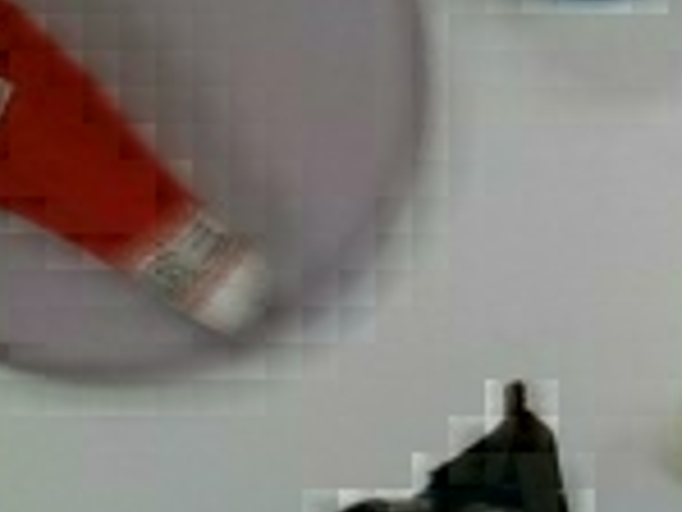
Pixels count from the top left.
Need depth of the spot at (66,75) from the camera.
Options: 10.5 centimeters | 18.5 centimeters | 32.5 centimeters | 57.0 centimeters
57.0 centimeters
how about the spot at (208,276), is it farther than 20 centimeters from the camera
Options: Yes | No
Yes
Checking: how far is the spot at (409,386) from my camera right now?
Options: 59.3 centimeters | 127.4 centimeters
59.3 centimeters
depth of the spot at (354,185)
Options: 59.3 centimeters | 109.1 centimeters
59.3 centimeters
